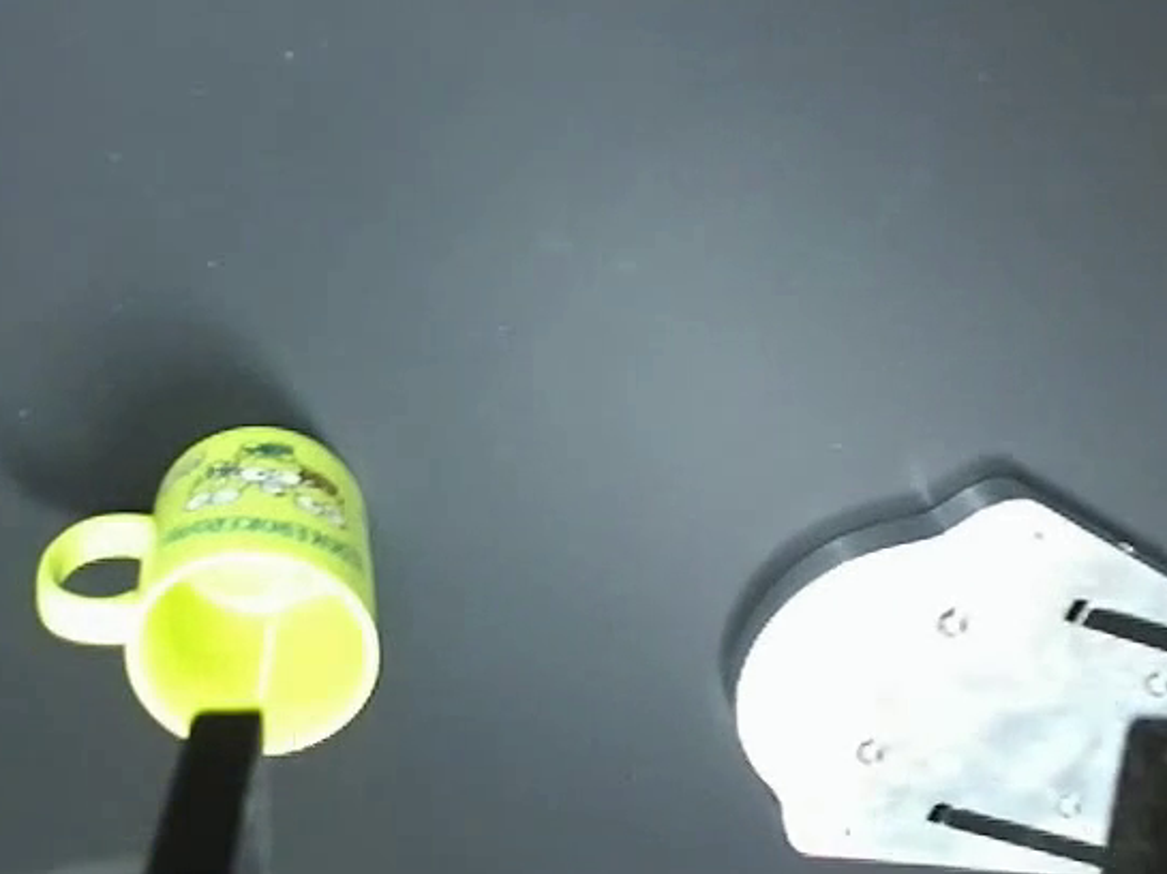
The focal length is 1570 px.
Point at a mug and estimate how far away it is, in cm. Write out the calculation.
Position in the image: (238, 628)
Edges: (159, 491), (322, 738)
Size in the image = √((322 - 159)² + (738 - 491)²) = 296 px
Physical size ≈ 11.0 cm
Distance from the camera = focal length · physical size / size in the image = 1570 · 11.0 / 296 = 58.3 cm
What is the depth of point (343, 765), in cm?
69.5
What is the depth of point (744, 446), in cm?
61.6
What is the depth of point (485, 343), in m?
0.588
